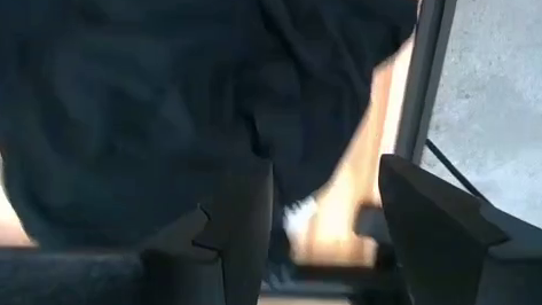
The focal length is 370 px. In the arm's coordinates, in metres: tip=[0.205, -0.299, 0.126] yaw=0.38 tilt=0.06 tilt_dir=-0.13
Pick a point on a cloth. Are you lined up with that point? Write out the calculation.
Cloth: pixel (126, 72)
Where the gripper would land: (295, 66)
Gap right in the picture ≈ -0.104 m
Gap up in the picture ≈ -0.005 m
Picture right, in the arm's axes = (cos(yaw), sin(yaw)) = (cos(0.38), sin(0.38)) = (0.929, 0.371)
Picture up, in the arm's axes = (-sin(yaw), cos(yaw)) = (-0.371, 0.929)
Move = gap right × picture right + gap up × picture up = -0.104 × (0.929, 0.371) + (-0.005) × (-0.371, 0.929) = (-0.095, -0.043) m
Goal = tip + move = (0.205, -0.299) + (-0.095, -0.043) = (0.110, -0.342) m
Distance to move = √((-0.095)² + (-0.043)²) = 0.104 m
Lined up (within 0.02 m)? 0.104 ≥ 0.02, so no
